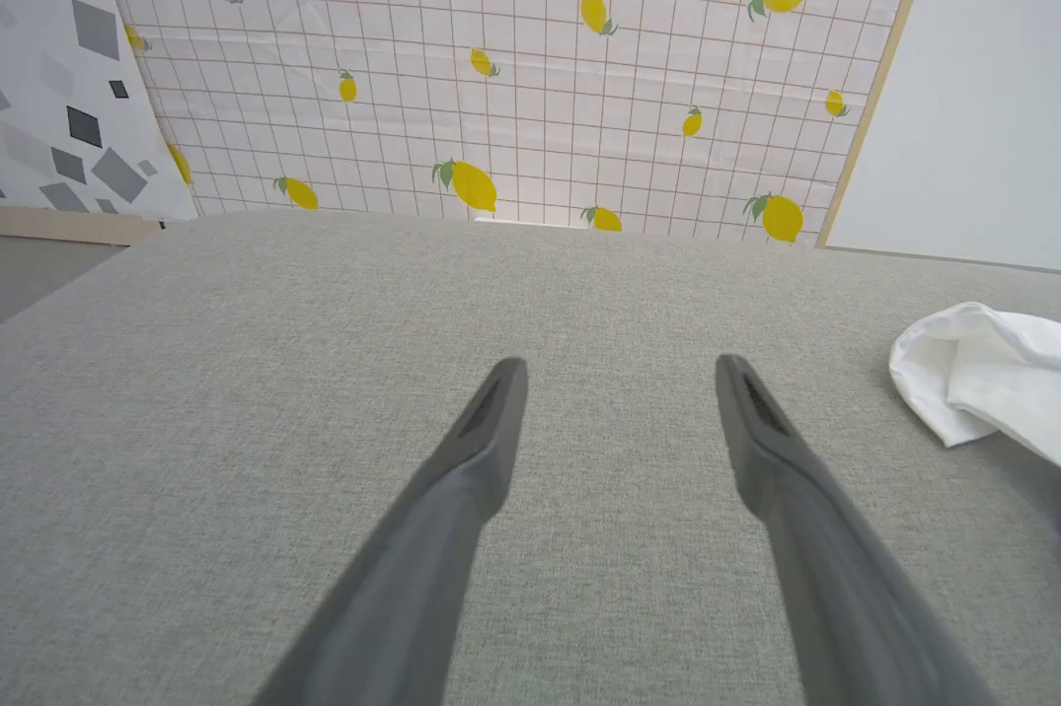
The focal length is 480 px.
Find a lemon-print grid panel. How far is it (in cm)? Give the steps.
Pixel: (527, 99)
Edges: (158, 120), (863, 120)
Span in the image = 863 - 158 = 705 px
Actual span ≈ 127.0 cm
Depth = focal length × actual span / span in the image = 480 × 127.0 / 705 = 86.5 cm
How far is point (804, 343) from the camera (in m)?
0.293
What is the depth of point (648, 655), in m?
0.156
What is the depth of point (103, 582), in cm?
15.9
